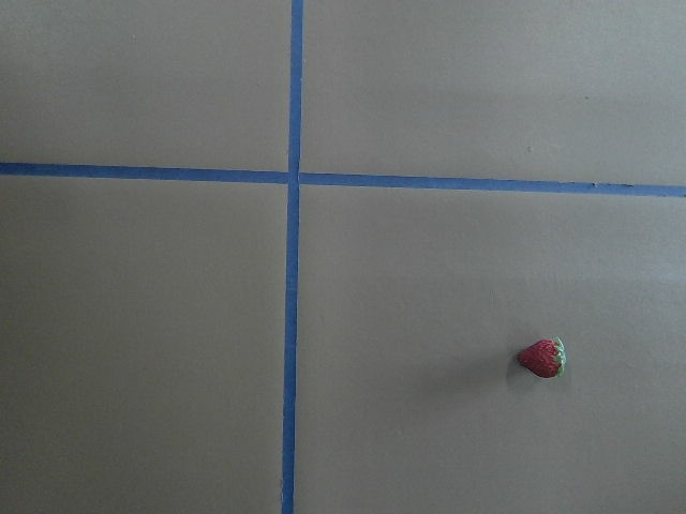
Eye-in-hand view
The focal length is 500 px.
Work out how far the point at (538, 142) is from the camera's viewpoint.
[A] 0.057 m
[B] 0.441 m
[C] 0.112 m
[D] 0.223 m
B

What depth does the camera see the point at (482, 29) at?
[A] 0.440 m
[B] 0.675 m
A

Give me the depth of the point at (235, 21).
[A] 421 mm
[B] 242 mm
A

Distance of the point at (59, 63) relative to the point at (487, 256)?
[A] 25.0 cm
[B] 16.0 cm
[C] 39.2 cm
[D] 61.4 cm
C

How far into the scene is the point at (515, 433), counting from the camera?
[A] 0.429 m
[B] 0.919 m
A

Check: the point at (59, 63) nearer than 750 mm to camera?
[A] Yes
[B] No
A

